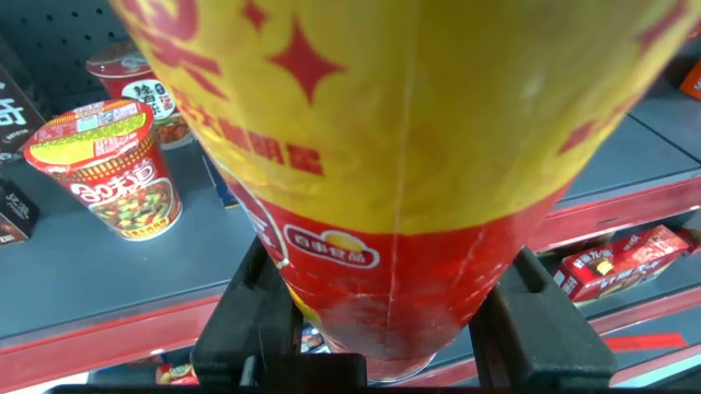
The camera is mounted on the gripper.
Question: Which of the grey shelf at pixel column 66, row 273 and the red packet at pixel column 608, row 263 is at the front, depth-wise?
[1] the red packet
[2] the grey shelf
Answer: 2

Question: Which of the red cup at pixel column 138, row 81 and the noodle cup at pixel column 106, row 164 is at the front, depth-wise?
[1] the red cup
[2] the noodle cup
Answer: 2

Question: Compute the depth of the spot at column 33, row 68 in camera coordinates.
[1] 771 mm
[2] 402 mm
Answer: 2

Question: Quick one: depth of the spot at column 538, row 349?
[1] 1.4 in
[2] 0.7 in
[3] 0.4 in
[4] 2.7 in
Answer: 4

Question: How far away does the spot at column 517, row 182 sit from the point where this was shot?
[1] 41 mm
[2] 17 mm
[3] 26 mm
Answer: 1

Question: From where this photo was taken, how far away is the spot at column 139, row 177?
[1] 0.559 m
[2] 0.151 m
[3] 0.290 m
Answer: 3

